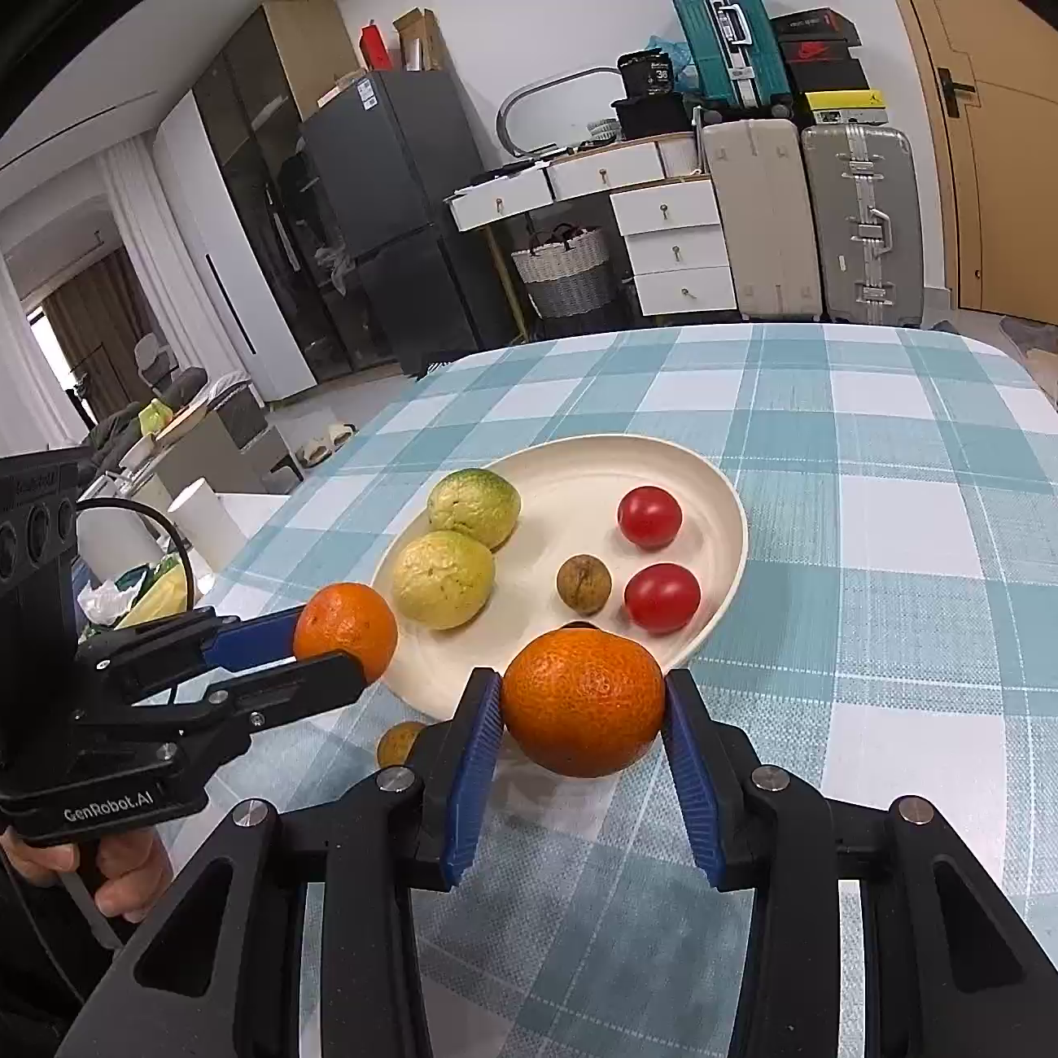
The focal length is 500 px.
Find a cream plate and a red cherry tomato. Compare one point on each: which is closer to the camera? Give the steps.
Cream plate: at (572, 483), depth ≈ 32.7 cm
Red cherry tomato: at (649, 516), depth ≈ 25.0 cm
Compare the depths: 25.0 < 32.7
Answer: red cherry tomato
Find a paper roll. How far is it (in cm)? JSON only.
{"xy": [197, 512], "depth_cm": 56.3}
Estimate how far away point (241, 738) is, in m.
0.124
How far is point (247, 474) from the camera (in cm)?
117.6
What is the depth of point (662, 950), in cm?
12.9
